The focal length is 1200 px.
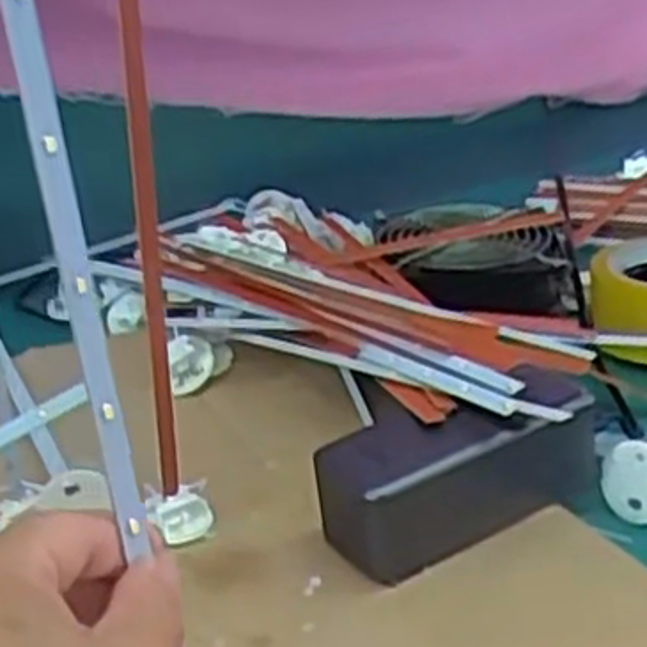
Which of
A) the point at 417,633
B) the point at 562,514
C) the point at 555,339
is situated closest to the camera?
the point at 417,633

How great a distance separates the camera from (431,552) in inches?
22.39

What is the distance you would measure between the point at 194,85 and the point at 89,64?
0.12m

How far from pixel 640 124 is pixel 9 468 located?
841mm

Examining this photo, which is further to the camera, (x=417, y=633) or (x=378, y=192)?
(x=378, y=192)

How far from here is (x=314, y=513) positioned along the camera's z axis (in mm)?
575

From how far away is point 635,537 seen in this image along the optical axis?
56.7 cm

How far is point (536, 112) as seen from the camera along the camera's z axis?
1.22 meters

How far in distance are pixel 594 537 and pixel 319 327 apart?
0.20m

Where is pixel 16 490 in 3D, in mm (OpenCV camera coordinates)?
(-150, 81, 574)

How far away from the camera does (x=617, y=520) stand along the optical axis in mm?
584

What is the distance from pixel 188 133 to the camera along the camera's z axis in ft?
3.56

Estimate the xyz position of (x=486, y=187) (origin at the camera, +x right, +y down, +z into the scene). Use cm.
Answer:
(14.4, -12.0, 109.5)

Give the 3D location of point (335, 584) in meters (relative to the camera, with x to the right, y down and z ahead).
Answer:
(0.006, 0.117, 0.533)

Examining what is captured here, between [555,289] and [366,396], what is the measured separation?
8.21 inches

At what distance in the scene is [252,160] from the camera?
1.13 m

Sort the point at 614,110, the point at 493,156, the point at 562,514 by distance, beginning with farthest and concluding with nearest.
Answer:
the point at 614,110 → the point at 493,156 → the point at 562,514

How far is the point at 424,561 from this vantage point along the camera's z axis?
0.57m

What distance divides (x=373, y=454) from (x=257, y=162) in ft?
2.07

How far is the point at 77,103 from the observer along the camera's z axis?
102.5 centimetres

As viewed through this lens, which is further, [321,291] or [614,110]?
[614,110]

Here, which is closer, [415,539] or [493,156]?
[415,539]

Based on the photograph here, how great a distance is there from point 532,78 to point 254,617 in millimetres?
874
